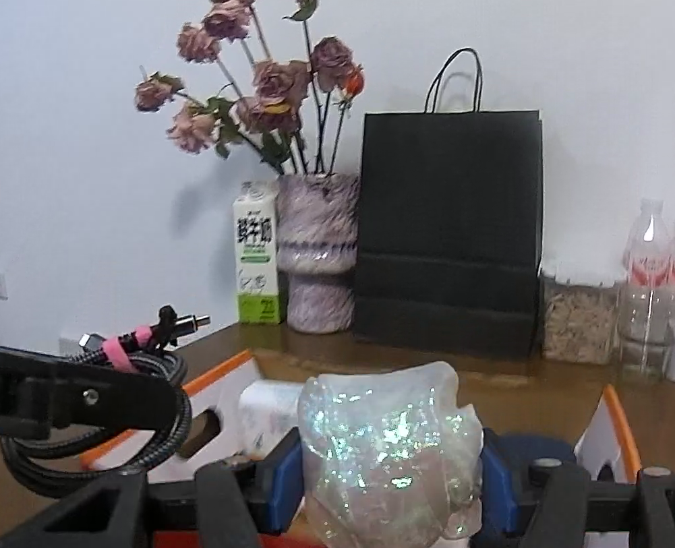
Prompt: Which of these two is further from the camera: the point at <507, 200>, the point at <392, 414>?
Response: The point at <507, 200>.

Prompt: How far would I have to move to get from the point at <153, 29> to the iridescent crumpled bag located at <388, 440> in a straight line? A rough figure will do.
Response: 114 centimeters.

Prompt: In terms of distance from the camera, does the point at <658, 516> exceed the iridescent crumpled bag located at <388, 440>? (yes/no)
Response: No.

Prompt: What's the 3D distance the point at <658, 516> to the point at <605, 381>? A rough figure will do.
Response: 56 centimeters.

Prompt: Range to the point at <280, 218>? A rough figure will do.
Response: 77 centimeters.

